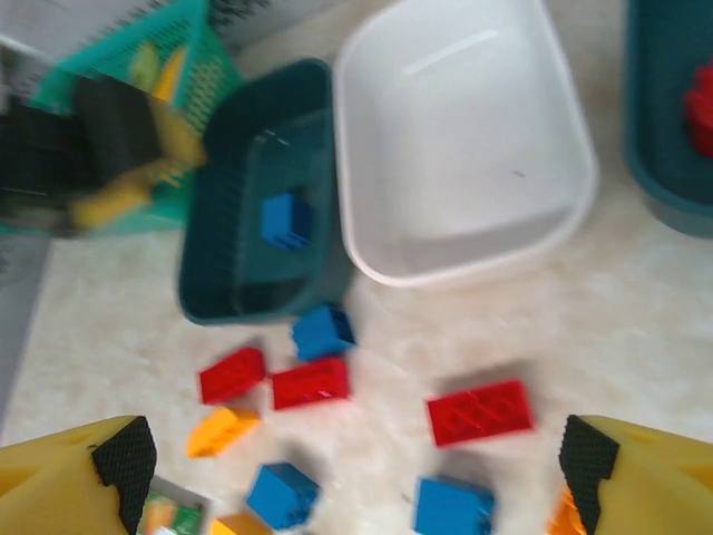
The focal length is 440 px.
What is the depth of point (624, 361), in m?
0.26
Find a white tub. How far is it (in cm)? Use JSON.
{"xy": [462, 134], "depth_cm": 36.4}
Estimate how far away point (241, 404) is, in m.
0.40
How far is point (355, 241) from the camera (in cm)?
31.3
